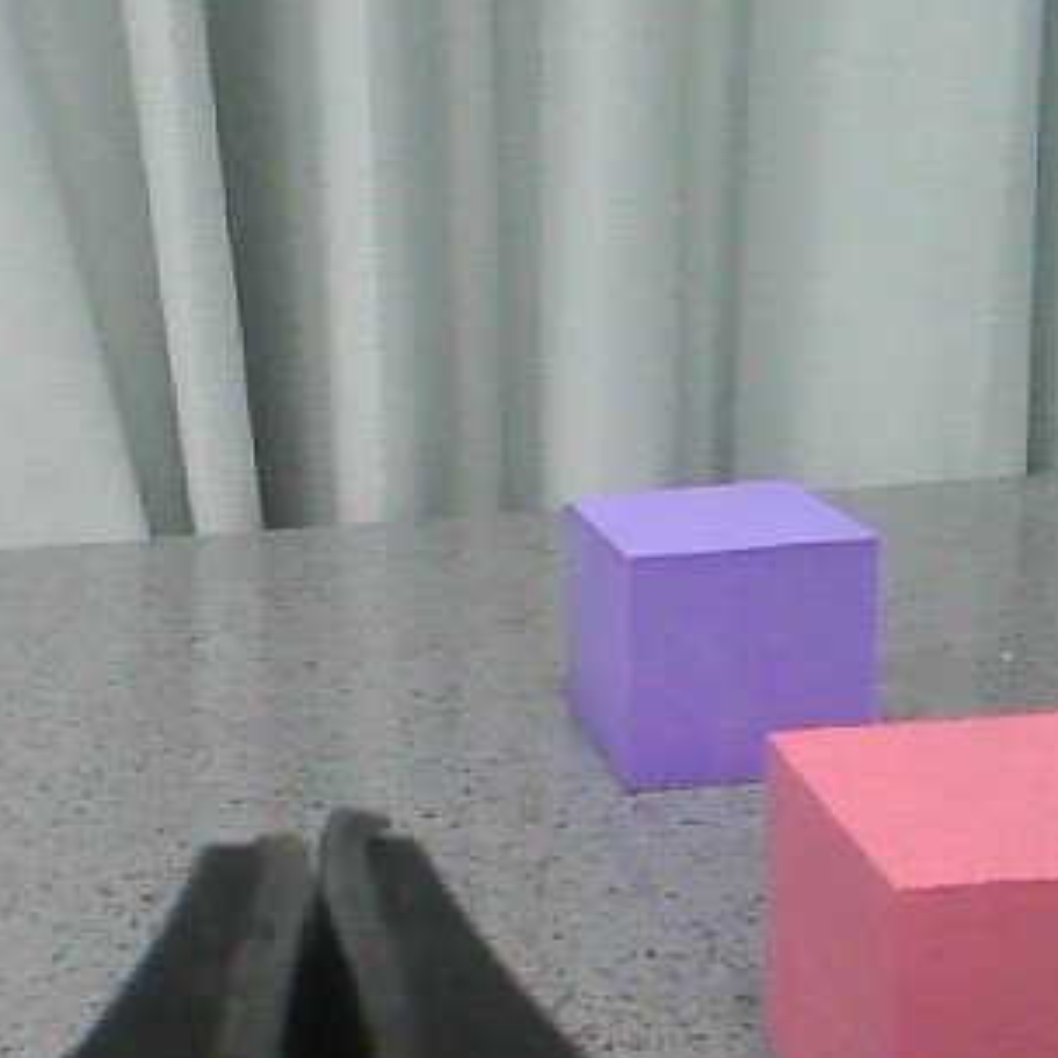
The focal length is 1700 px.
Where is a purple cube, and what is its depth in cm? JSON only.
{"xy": [715, 600], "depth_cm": 40.4}
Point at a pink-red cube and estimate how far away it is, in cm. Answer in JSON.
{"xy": [1042, 937], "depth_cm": 24.2}
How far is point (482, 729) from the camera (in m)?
0.462
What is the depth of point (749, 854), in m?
0.380
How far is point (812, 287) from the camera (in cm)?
67.8
